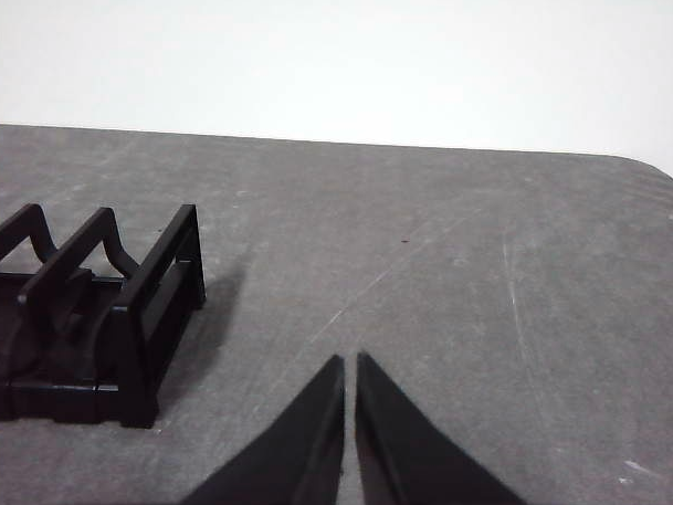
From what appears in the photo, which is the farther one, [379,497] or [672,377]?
[672,377]

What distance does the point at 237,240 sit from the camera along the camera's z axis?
1.488 ft

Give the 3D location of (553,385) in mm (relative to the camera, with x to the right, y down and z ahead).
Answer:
(135, 83, 310)

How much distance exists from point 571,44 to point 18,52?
2.394ft

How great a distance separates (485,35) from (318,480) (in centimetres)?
67.6

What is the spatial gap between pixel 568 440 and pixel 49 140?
682 millimetres

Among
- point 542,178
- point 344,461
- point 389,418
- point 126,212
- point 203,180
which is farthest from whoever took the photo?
point 542,178

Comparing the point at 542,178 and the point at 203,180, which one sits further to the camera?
the point at 542,178

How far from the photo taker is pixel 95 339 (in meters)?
0.291

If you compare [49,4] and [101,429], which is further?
[49,4]

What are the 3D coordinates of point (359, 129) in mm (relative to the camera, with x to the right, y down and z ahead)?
(33, -175, 709)

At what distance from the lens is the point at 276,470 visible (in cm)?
7.4

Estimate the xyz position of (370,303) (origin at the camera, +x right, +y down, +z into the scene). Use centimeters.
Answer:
(2.6, 3.9, 37.7)

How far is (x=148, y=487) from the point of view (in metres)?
0.240

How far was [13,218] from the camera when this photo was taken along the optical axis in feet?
1.004

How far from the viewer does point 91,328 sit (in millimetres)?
327

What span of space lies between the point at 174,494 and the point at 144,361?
0.064 metres

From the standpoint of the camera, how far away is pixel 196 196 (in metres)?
0.532

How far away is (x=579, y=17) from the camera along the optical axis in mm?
631

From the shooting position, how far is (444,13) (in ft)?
2.081

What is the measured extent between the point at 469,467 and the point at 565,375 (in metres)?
0.280

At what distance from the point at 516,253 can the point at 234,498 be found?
0.430 metres

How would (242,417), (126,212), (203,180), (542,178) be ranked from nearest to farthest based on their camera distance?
(242,417) → (126,212) → (203,180) → (542,178)
